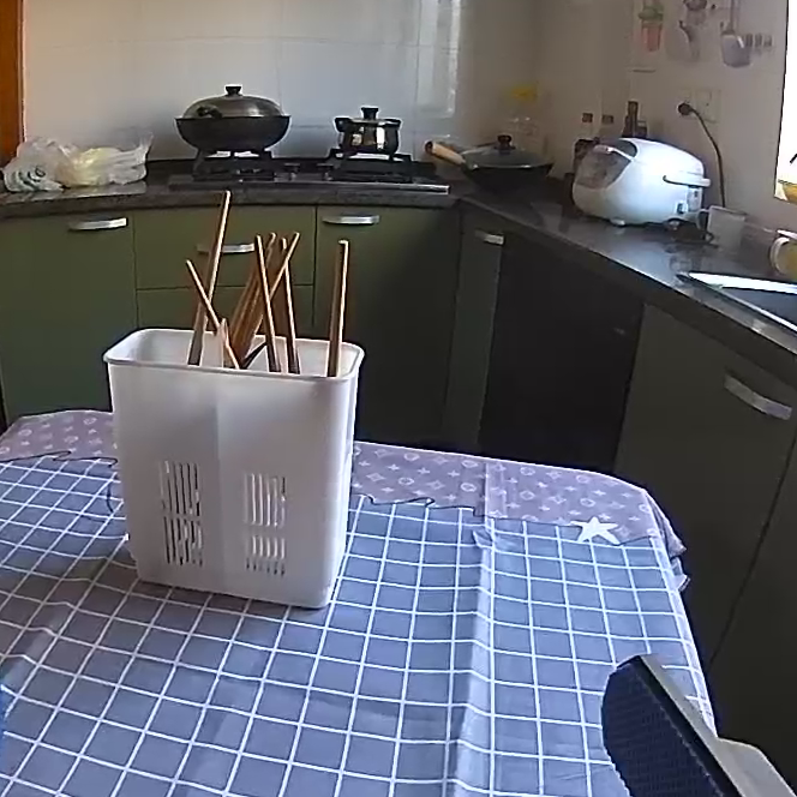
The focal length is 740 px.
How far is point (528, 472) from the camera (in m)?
0.630
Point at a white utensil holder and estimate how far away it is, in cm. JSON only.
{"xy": [237, 463], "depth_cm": 42.0}
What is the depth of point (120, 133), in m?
2.128
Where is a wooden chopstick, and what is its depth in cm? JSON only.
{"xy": [196, 345], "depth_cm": 45.1}
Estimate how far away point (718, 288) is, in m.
1.039
